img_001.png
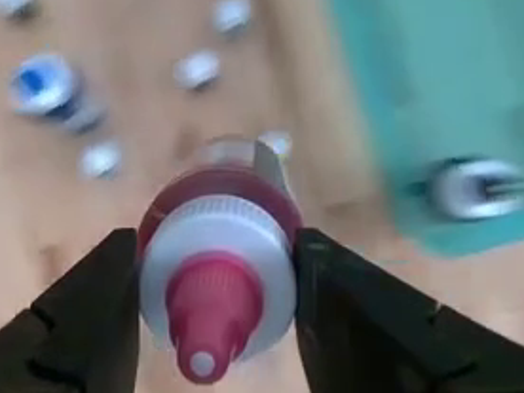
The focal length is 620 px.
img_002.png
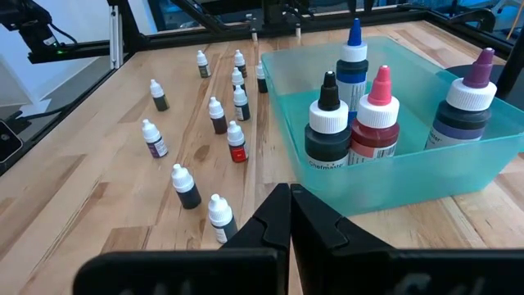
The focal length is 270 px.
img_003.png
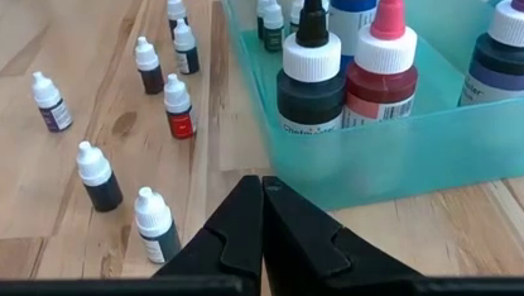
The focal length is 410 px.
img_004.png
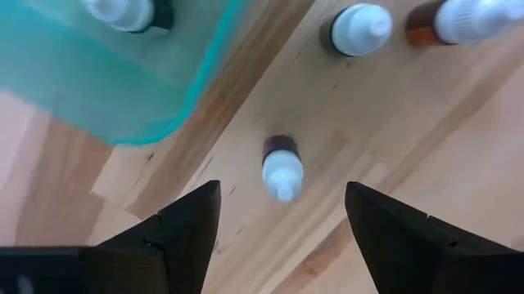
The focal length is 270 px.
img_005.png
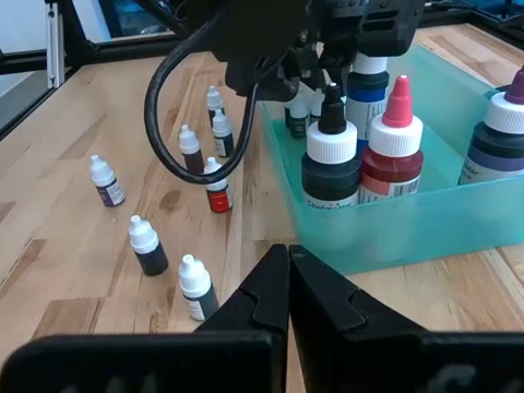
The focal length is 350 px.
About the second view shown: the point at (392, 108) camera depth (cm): 17.6
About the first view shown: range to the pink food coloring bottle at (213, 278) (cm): 9.9
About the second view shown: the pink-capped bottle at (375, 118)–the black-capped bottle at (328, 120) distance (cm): 3.2
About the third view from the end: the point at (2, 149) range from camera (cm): 29.3
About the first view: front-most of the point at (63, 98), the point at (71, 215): point at (63, 98)
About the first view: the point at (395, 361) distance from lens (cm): 7.1
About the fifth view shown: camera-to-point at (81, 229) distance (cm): 29.6
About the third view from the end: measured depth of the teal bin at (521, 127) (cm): 21.7
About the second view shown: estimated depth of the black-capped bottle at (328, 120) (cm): 18.4
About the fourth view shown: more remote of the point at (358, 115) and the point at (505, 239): point at (505, 239)
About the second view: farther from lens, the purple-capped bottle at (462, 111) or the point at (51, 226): point at (51, 226)
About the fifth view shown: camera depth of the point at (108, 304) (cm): 23.4
